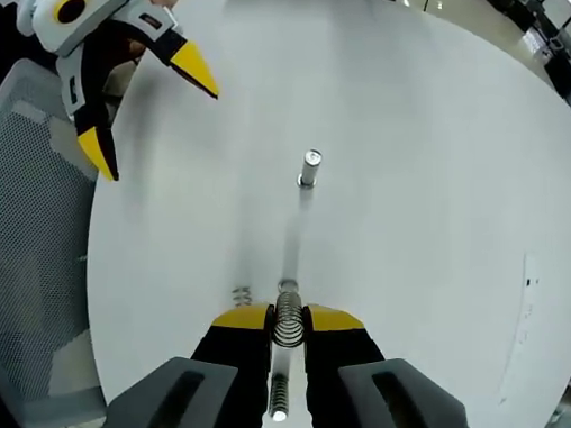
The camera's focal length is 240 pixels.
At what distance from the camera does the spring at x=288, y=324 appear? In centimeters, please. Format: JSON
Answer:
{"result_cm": 10.8}
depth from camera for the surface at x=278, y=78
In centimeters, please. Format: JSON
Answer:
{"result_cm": 23.7}
